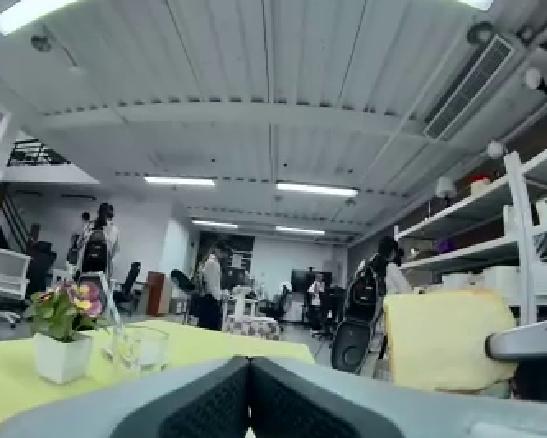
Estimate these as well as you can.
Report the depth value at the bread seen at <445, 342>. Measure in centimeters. 21cm.
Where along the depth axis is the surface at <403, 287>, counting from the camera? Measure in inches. 77in.
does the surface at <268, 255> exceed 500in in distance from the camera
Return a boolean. False
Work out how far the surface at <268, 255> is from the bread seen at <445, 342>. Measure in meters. 5.29m.
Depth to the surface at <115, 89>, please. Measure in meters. 2.44m.
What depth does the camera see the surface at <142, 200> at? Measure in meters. 5.09m.
